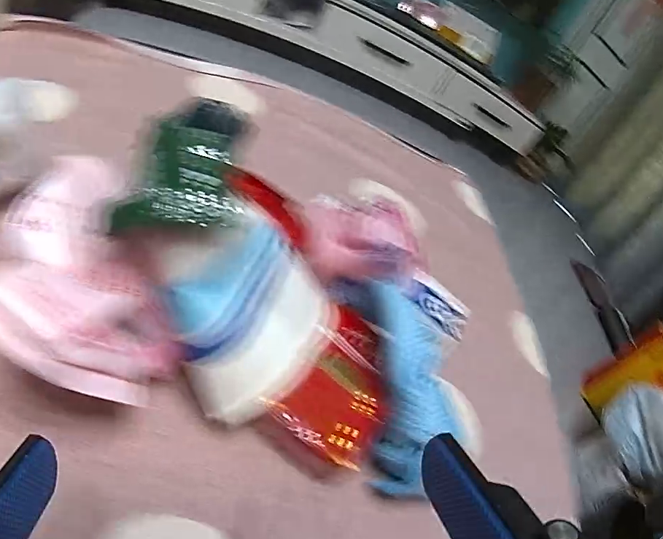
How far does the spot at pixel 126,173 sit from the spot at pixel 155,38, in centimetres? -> 138.7 cm.
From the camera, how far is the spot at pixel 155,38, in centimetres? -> 134.0 cm.
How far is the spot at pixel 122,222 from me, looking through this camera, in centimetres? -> 15.8 cm.
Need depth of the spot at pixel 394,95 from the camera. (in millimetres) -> 1848 mm.
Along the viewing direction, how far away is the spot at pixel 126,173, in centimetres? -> 26.8 cm.
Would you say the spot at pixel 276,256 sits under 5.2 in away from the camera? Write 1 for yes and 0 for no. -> 0
